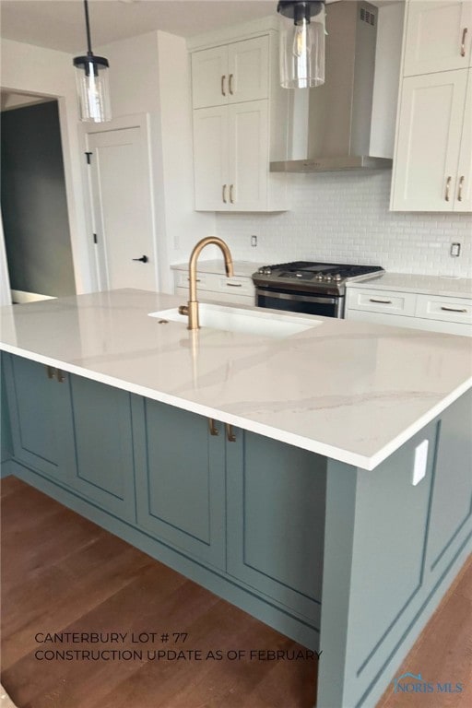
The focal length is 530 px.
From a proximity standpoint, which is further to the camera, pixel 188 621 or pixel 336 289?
pixel 336 289

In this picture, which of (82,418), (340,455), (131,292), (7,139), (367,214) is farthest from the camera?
(7,139)

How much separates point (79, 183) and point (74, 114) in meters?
0.59

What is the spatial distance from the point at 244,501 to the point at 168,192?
330 centimetres

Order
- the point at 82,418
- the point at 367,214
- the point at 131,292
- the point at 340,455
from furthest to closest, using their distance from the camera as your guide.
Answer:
the point at 367,214
the point at 131,292
the point at 82,418
the point at 340,455

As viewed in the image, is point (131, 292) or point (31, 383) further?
point (131, 292)

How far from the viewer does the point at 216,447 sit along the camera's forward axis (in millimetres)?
1783

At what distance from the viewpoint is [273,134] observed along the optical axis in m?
4.09

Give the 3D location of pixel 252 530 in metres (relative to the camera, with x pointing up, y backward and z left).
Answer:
(-0.59, -1.76, -0.05)

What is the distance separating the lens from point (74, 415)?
235cm

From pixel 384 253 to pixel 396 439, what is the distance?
10.2 feet

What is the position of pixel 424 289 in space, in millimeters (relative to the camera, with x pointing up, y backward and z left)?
(406, -3291, -1178)

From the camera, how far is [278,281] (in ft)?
12.8

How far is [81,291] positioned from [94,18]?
93.8 inches

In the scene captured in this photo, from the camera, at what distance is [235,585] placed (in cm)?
189

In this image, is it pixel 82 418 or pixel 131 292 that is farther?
pixel 131 292

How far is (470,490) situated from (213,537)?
40.0 inches

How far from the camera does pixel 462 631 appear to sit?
5.98 feet

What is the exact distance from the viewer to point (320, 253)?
14.4 feet

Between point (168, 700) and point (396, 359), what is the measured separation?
127 cm

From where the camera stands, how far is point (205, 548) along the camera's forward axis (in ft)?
6.39

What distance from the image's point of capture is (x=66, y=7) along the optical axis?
3508 millimetres

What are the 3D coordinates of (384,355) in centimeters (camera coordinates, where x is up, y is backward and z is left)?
(0, -179, -51)
